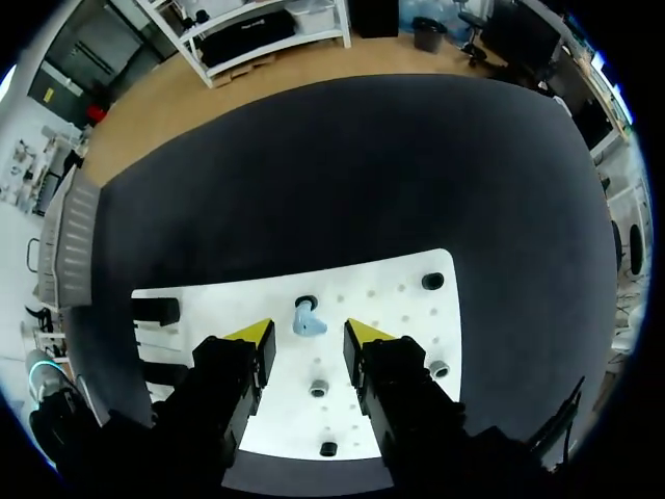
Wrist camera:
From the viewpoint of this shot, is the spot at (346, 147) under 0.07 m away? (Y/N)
N.
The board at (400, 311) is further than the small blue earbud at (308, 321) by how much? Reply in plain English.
0.023 m, approximately.
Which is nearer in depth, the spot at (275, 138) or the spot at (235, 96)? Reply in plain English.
It's the spot at (275, 138).
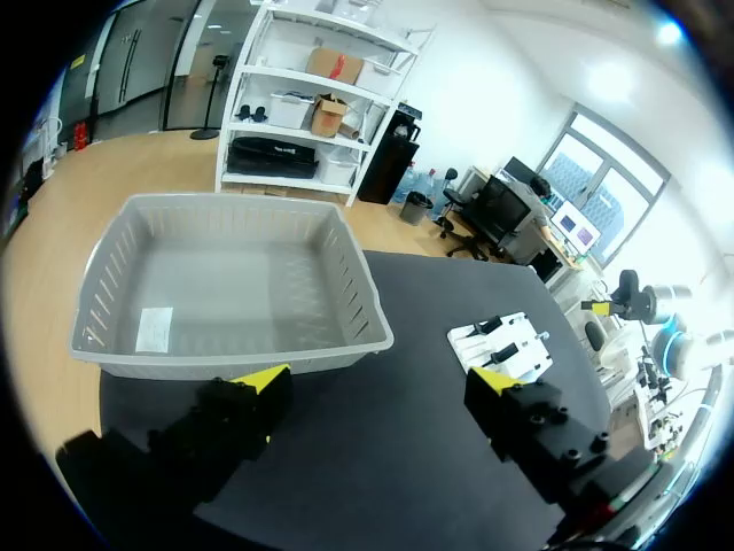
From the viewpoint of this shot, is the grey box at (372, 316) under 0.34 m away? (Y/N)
Y.
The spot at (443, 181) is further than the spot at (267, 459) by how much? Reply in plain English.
2.220 m, approximately.
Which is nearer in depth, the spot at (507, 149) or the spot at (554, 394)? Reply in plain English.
It's the spot at (554, 394).
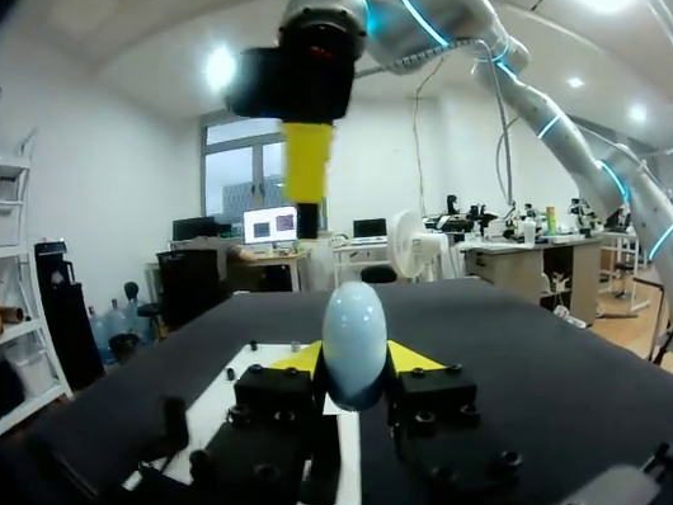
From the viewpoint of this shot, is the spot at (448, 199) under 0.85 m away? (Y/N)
N.
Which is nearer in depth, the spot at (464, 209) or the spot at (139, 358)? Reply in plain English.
It's the spot at (139, 358).
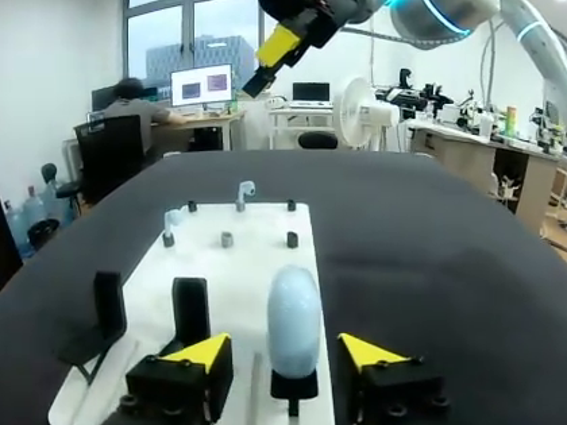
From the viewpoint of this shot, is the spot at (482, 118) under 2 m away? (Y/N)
Y.
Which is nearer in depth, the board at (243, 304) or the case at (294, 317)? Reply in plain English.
It's the case.
